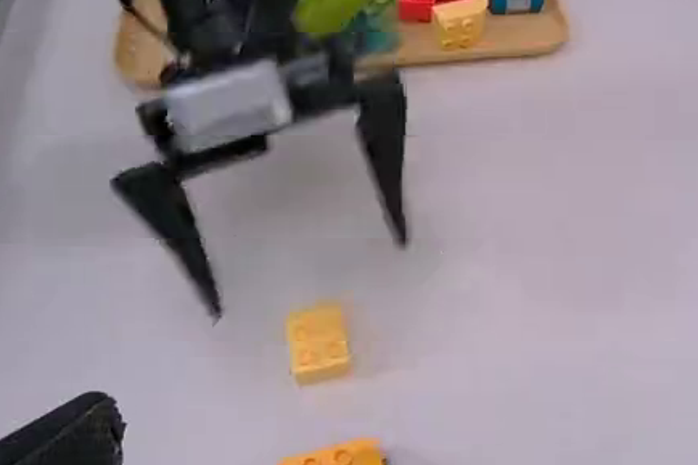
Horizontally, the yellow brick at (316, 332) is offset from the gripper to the left.
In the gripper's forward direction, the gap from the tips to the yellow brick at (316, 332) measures 21.8 cm.
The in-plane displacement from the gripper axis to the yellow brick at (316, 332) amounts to 6.1 cm left and 15.5 cm down.
